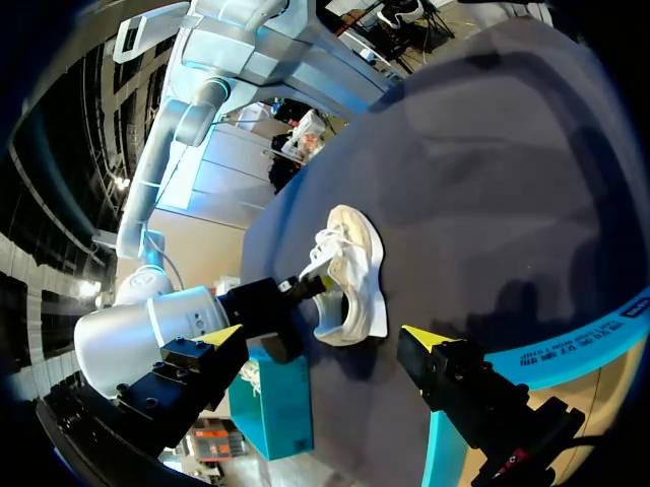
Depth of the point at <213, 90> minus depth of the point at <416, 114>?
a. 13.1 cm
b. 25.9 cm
a.
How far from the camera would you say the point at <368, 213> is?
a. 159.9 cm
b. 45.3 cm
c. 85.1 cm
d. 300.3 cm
b.
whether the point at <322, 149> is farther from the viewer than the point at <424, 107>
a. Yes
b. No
a.
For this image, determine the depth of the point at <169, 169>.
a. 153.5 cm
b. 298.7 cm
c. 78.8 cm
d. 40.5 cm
a.
